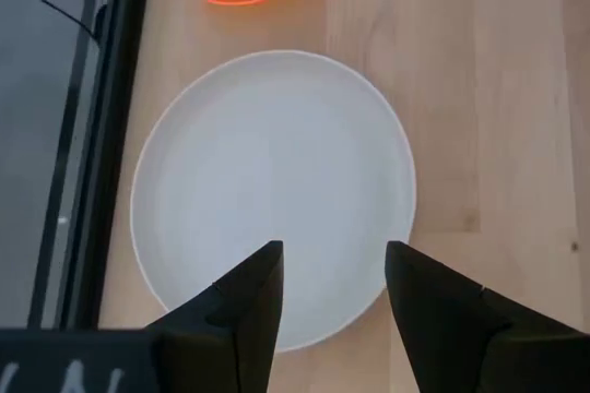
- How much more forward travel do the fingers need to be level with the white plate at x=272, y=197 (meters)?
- 0.123 meters.
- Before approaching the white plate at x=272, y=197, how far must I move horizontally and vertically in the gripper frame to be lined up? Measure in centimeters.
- Left 3.3 centimeters / down 2.3 centimeters.
